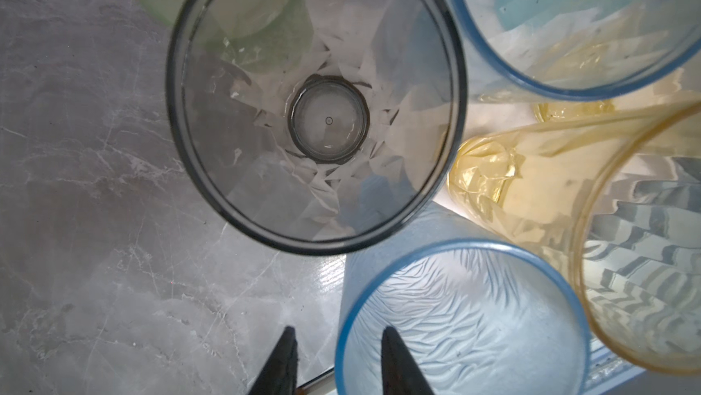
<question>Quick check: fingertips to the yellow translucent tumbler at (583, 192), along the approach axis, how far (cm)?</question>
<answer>The fingertips would draw even with the yellow translucent tumbler at (583, 192) after a forward move of 1.2 cm.</answer>
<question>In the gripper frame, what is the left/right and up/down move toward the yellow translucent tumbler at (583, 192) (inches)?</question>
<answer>The in-plane displacement from the gripper axis to the yellow translucent tumbler at (583, 192) amounts to 3.0 in to the right and 1.9 in up.</answer>
